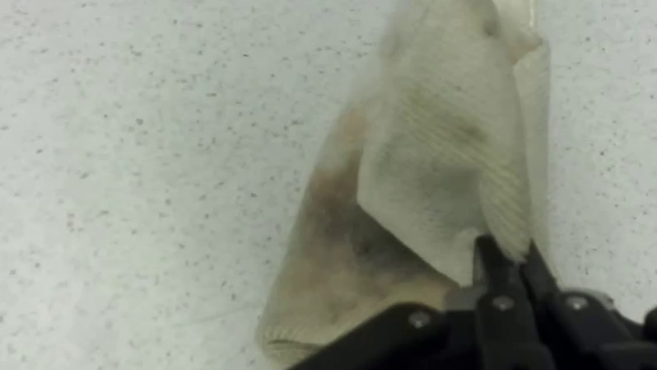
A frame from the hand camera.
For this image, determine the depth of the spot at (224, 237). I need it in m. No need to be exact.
Approximately 0.24 m.
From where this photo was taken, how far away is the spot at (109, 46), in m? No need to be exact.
Approximately 0.26 m.
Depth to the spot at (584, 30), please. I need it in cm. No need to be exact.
Approximately 29 cm.
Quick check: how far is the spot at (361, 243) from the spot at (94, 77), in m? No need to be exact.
Approximately 0.13 m.
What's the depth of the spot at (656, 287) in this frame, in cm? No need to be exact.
Approximately 25 cm.
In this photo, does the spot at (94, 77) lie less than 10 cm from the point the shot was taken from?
No.
